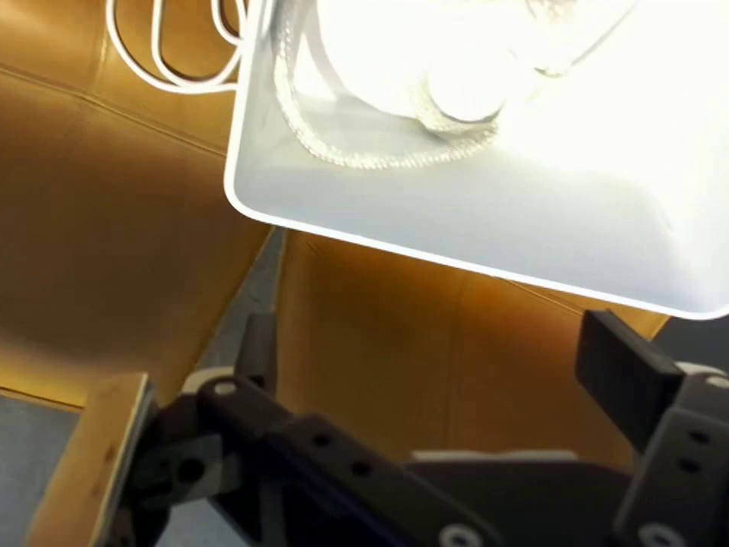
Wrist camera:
**i need the depth for the white plastic bin located at (466, 261)
Measure in inches.**
15.6

**Hey, which is nearer the camera, the spot at (251, 74) or the spot at (699, 198)?**
spot at (251, 74)

**Who's closer to the camera, the spot at (132, 30) or the spot at (336, 455)?**
spot at (336, 455)

**Please tell me whether the spot at (553, 20) or the spot at (471, 414) is farther from the camera.**
spot at (471, 414)

**How far into the scene is the spot at (81, 196), counting from the camera (inches)?**
18.0

